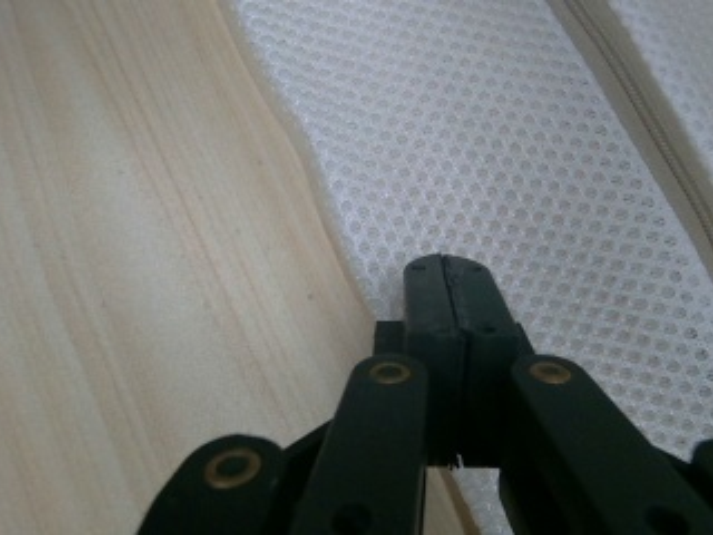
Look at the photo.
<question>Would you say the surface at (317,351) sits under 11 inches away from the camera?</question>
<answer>Yes</answer>
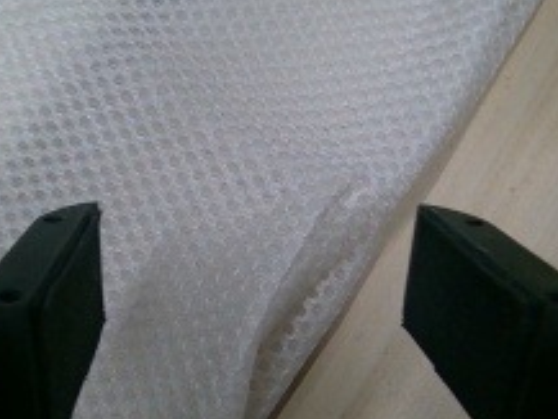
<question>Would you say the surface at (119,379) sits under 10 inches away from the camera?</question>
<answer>Yes</answer>
